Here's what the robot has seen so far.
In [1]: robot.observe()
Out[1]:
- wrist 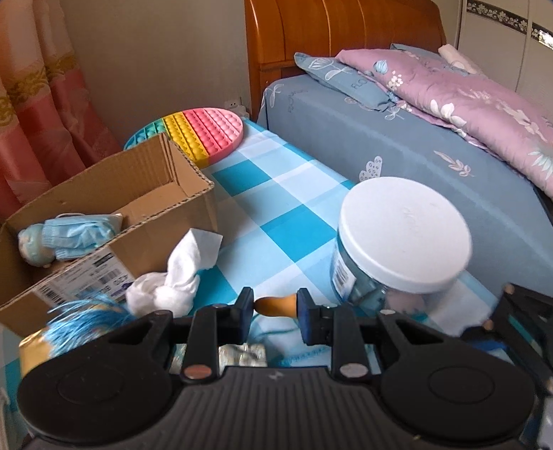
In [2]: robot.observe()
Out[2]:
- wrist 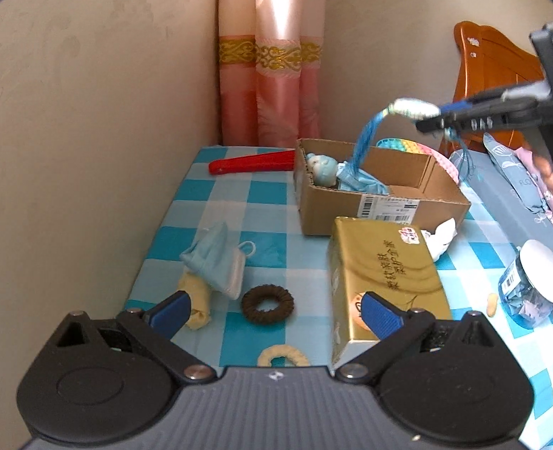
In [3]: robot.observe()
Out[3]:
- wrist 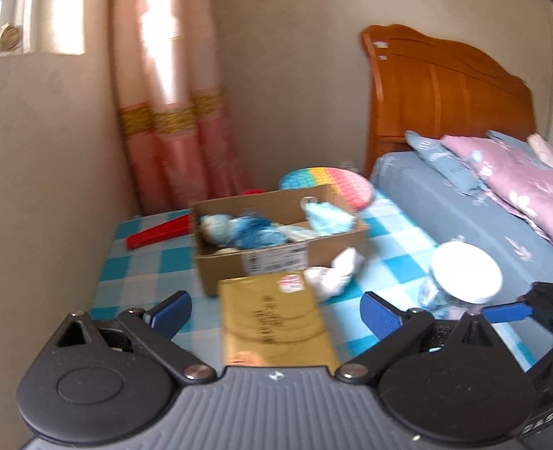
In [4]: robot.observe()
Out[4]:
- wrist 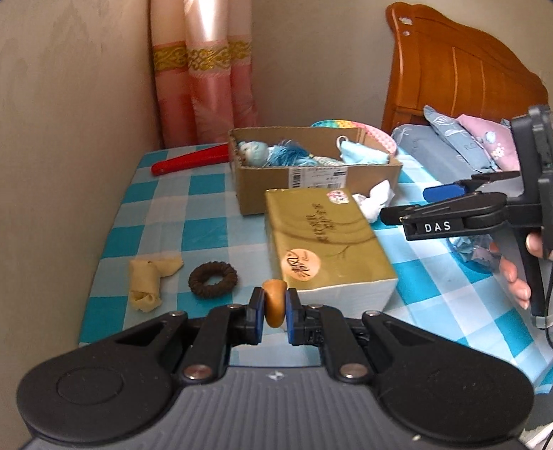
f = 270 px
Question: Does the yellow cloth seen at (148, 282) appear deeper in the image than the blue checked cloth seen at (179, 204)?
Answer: no

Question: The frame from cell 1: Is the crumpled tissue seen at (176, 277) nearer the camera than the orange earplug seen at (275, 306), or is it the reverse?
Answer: orange earplug

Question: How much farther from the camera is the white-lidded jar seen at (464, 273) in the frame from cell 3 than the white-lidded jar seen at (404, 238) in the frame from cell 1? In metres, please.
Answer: 0.09

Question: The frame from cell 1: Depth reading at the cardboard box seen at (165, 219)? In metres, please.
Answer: 0.18

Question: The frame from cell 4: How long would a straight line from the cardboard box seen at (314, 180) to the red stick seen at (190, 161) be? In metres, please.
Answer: 0.23

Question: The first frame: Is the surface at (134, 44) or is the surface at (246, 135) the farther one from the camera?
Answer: surface at (134, 44)

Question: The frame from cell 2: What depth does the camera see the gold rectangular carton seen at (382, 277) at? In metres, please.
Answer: 0.20

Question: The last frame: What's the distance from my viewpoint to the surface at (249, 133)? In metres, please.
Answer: 0.39

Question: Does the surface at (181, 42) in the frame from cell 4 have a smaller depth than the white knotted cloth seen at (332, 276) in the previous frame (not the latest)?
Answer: no

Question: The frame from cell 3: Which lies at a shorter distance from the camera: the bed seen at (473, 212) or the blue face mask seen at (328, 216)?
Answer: blue face mask

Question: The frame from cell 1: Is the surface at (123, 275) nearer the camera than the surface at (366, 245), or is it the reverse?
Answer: surface at (366, 245)

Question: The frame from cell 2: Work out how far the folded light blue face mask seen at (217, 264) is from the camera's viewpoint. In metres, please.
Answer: 0.22

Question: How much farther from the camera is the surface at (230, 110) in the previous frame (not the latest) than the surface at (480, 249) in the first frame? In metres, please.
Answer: 0.56

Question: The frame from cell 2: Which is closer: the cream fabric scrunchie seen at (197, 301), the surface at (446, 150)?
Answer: cream fabric scrunchie seen at (197, 301)

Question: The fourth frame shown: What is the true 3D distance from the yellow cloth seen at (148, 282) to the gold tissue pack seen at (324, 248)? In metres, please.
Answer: 0.16

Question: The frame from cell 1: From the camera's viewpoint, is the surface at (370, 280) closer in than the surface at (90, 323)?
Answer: no

